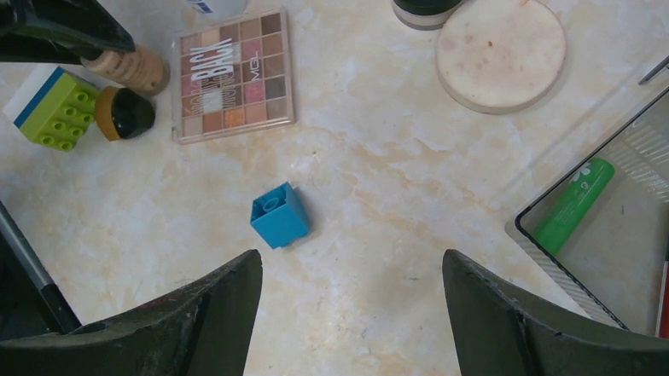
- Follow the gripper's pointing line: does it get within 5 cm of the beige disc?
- nope
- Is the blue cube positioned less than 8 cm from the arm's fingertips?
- nope
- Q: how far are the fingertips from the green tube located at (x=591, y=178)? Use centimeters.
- 16.8 cm
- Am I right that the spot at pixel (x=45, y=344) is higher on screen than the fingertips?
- nope
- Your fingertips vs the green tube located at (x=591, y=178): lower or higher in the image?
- lower
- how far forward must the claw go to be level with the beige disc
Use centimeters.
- 17.5 cm
